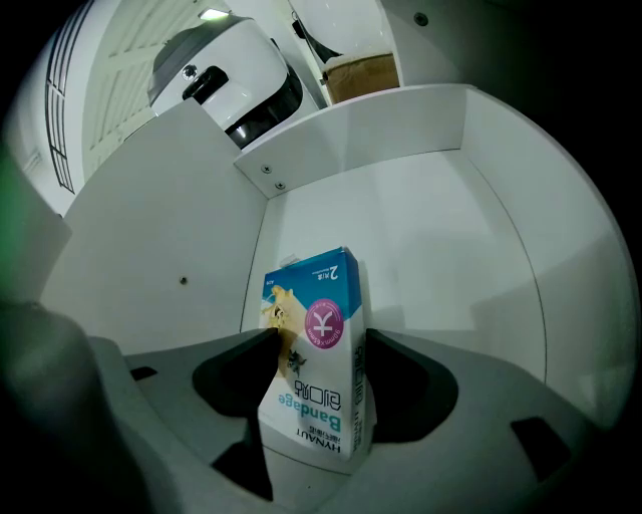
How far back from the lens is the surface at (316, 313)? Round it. 0.08 metres.
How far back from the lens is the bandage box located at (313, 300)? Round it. 0.09 metres.
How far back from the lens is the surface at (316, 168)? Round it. 0.18 metres.
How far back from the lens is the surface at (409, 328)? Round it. 0.09 metres.
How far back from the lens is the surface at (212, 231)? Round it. 0.14 metres.
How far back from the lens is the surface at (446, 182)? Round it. 0.12 metres.
